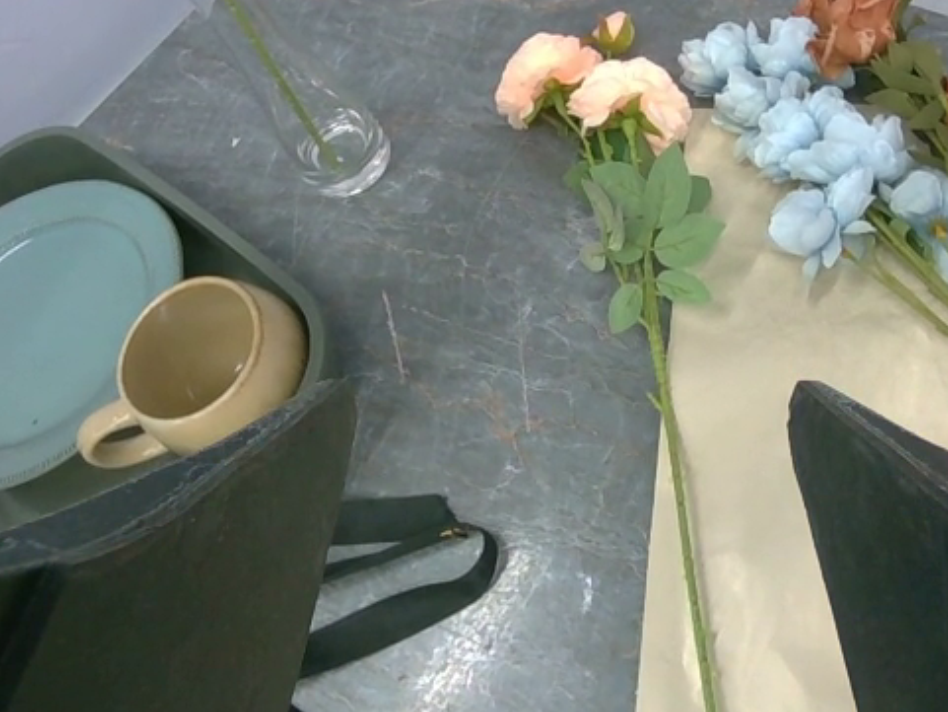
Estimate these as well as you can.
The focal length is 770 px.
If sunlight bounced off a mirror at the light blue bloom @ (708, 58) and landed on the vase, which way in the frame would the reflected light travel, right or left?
left
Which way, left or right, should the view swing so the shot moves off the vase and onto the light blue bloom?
right
